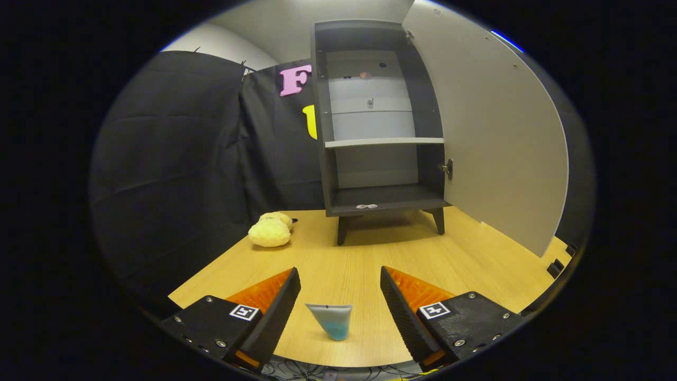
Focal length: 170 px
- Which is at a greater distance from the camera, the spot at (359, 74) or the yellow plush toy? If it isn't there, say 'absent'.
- the spot at (359, 74)
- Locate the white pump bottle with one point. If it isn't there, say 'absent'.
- absent
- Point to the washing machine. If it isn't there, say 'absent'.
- absent
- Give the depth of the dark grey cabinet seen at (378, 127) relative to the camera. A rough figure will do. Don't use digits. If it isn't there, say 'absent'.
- sixty-four centimetres
